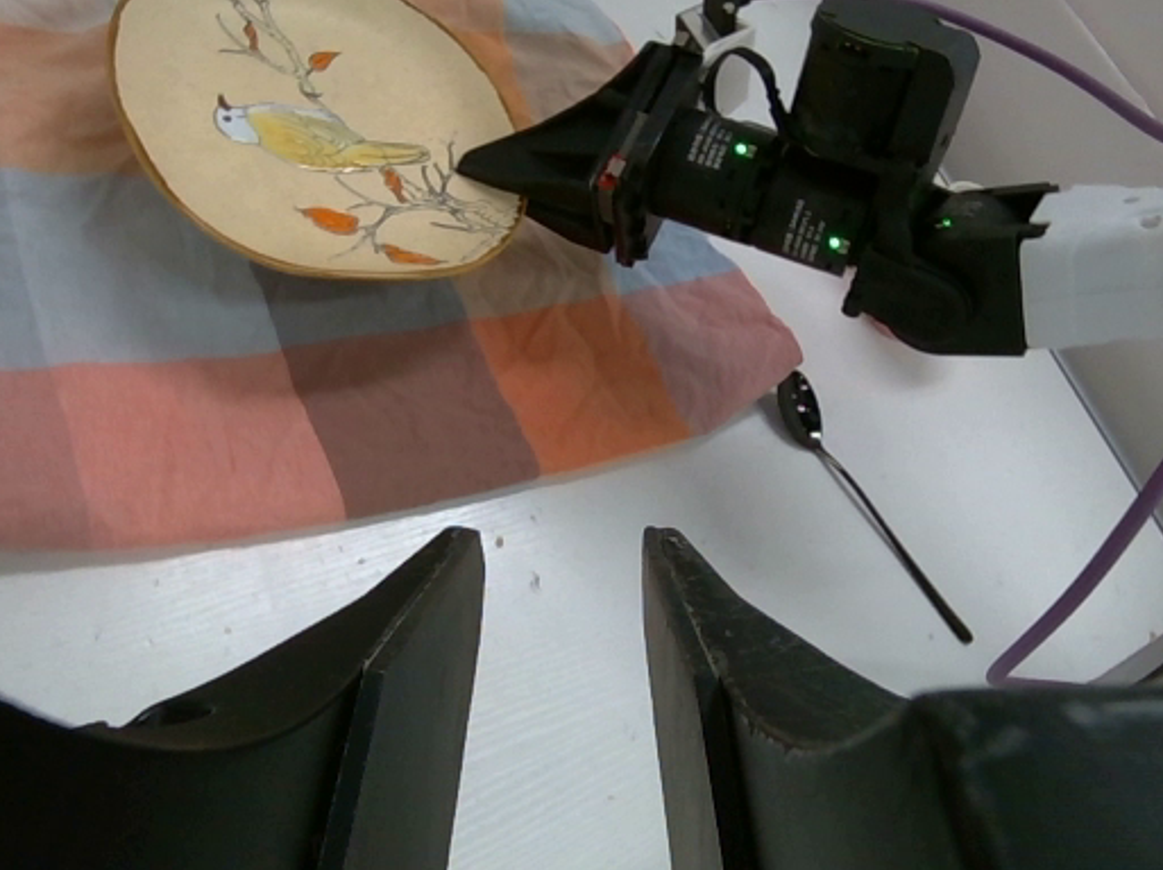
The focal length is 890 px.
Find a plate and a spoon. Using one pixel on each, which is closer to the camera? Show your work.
Plate: pixel (295, 105), depth ≈ 42.6 cm
Spoon: pixel (799, 406), depth ≈ 56.7 cm
Comparison: 42.6 < 56.7
Closer to the camera: plate
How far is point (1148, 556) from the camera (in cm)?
69.4
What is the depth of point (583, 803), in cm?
40.5
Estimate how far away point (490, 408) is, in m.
0.461
